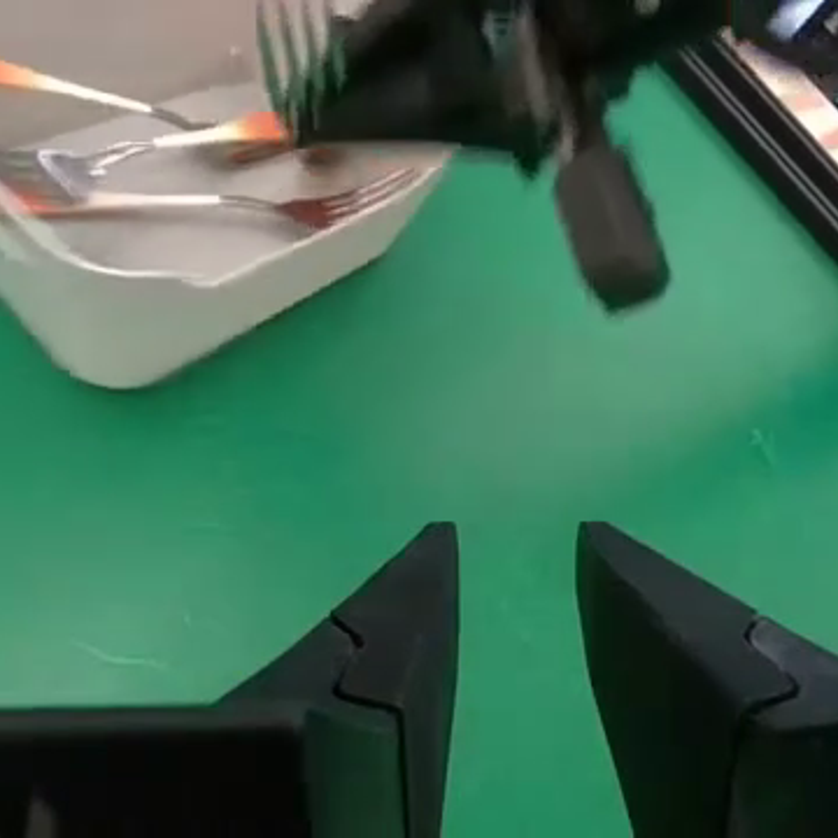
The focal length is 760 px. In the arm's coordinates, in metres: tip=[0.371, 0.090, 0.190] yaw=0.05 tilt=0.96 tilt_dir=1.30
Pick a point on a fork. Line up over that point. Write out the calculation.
Fork: at (108, 201)
Spot straight below the gripper: (251, 741)
Gap right in the image ≈ -0.093 m
Gap up in the image ≈ 0.208 m
Image right, in the arm's axes = (cos(yaw), sin(yaw)) = (cos(0.05), sin(0.05)) = (0.999, 0.050)
Image up, in the arm's axes = (-sin(yaw), cos(yaw)) = (-0.050, 0.999)
Move = gap right × image right + gap up × image up = -0.093 × (0.999, 0.050) + 0.208 × (-0.050, 0.999) = (-0.103, 0.203) m
New position = tip + move = (0.371, 0.090) + (-0.103, 0.203) = (0.268, 0.293) m
Length of the move = √((-0.103)² + 0.203²) = 0.228 m
Lined up already (within 0.02 m)? 0.228 ≥ 0.02, so no
